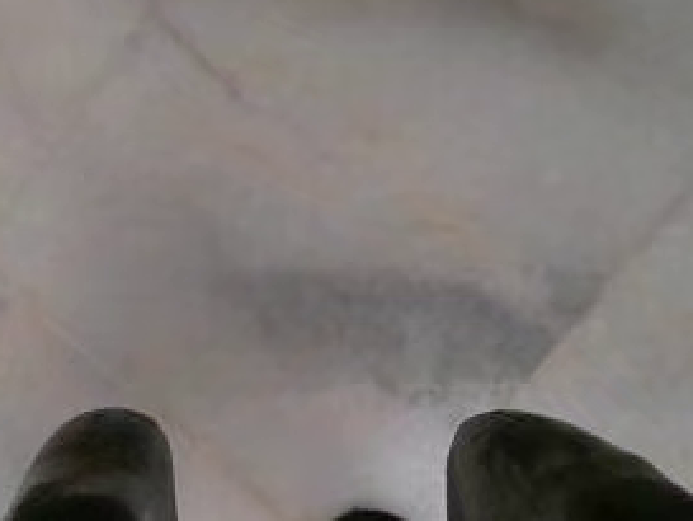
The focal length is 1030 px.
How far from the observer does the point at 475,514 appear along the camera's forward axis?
0.095 m

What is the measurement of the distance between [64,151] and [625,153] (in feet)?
1.125

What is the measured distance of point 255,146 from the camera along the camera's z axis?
647 mm

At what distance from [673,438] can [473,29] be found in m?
0.272

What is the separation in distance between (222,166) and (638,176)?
24.8 cm

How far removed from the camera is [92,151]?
64.4cm

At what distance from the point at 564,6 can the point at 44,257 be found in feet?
1.159

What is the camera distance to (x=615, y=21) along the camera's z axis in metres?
0.663

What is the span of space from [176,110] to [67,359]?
0.172 metres

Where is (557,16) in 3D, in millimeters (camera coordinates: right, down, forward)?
(123, -144, 662)

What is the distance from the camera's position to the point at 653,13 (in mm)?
664

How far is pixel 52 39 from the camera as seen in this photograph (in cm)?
65.6

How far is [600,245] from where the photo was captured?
642 mm

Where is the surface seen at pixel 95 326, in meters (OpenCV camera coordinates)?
(-0.158, 0.041, 0.625)

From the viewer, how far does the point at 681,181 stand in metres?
0.649

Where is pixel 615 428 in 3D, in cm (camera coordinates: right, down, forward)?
(15.5, 10.0, 62.4)

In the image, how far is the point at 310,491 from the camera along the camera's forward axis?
24.10 inches

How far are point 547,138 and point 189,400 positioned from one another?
26.7 cm
